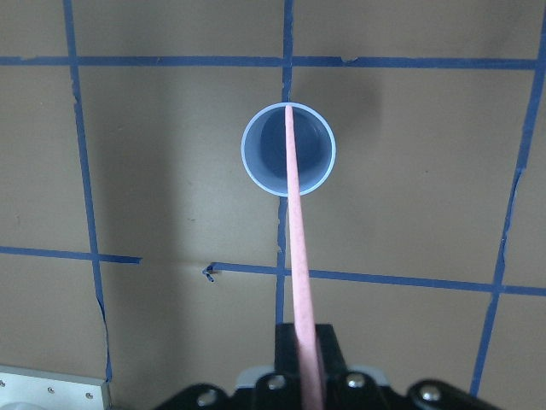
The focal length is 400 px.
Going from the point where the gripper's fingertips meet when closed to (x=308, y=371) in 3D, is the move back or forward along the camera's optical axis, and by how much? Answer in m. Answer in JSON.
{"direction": "back", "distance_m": 0.022}

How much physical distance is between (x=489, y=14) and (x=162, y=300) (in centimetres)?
48.5

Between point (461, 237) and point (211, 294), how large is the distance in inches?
12.00

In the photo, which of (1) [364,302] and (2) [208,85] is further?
(1) [364,302]

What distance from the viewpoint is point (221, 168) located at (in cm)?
45.6

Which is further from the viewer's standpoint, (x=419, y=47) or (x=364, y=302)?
(x=364, y=302)

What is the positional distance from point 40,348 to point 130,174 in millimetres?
309

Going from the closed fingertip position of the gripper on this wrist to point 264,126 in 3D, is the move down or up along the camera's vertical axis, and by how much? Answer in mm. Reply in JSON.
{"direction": "up", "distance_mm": 134}

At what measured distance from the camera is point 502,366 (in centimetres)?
47.6

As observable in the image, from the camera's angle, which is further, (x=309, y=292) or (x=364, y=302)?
(x=364, y=302)

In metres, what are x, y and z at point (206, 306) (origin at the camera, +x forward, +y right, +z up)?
(0.510, -0.087, -0.130)

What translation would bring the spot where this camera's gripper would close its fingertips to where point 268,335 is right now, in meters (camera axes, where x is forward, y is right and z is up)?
(0.349, -0.020, -0.109)

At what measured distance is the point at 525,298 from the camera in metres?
0.448

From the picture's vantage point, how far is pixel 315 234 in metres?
0.461

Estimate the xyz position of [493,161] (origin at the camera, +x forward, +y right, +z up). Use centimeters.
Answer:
(41.2, 22.7, 4.6)

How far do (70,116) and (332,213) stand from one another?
325 mm

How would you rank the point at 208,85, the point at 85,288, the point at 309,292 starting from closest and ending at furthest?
the point at 309,292 < the point at 208,85 < the point at 85,288

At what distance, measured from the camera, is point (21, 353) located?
0.577 metres

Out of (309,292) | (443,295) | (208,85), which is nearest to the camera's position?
(309,292)

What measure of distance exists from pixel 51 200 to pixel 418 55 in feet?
1.505

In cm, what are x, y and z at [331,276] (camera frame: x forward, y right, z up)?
(47.4, 6.8, -8.5)

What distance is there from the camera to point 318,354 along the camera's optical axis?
143 millimetres

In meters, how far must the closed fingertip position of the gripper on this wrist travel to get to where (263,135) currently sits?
0.272

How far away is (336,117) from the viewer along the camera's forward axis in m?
0.421

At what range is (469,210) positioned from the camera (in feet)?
1.409

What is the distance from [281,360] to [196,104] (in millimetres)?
361

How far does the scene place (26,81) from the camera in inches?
18.05
